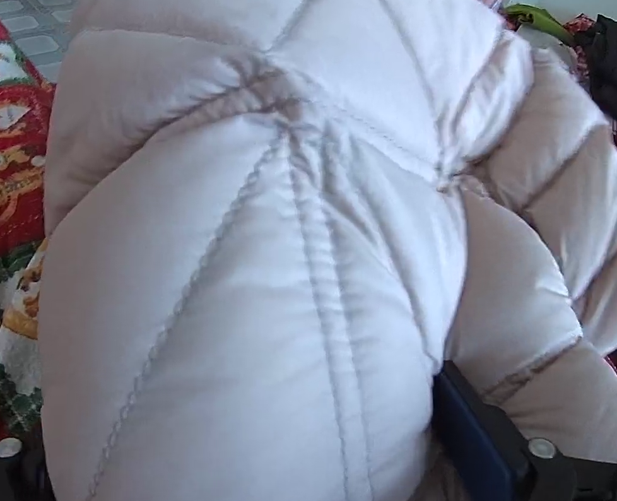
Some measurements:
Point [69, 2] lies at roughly 1.453 m from the camera.
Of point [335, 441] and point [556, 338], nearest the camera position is point [335, 441].
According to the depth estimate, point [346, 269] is 0.079 m from the camera.
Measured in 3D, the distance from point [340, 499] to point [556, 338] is 0.075 m.
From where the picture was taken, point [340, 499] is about 0.063 m away.
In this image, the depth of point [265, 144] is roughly 0.078 m.
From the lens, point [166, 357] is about 0.060 m away.
